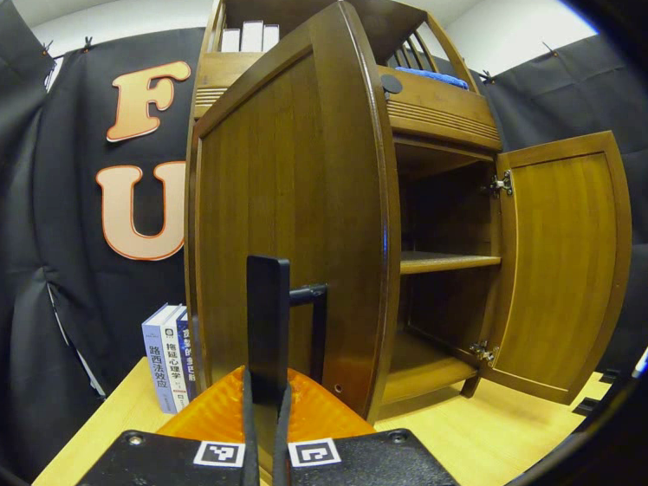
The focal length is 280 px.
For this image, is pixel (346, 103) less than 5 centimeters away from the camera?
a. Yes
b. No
b
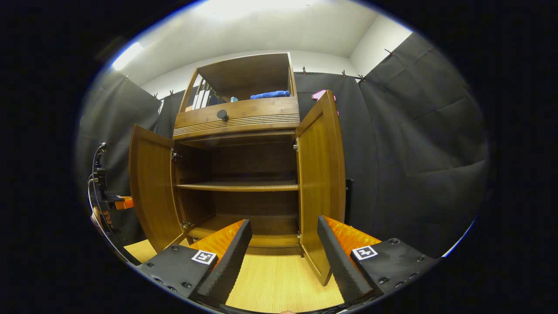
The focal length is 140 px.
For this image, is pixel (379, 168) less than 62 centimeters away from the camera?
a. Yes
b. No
b
